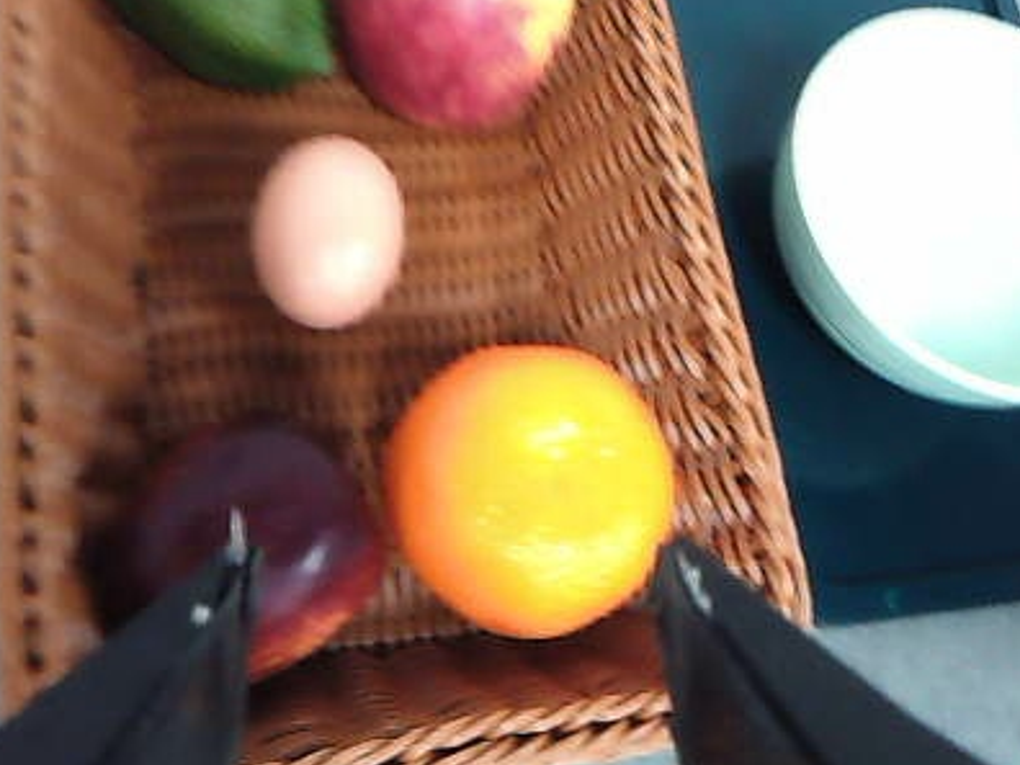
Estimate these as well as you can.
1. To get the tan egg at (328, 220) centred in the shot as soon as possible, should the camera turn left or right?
left
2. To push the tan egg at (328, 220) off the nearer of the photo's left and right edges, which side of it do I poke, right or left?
right
